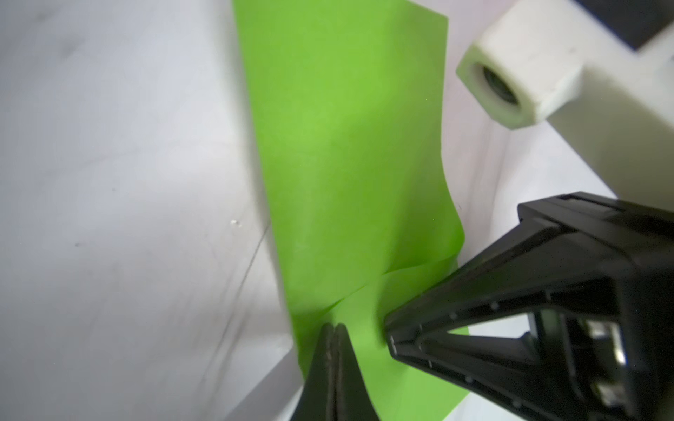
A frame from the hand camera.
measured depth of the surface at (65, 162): 6.1 cm.
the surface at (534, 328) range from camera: 9.6 cm.
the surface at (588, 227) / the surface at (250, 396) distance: 13.0 cm.
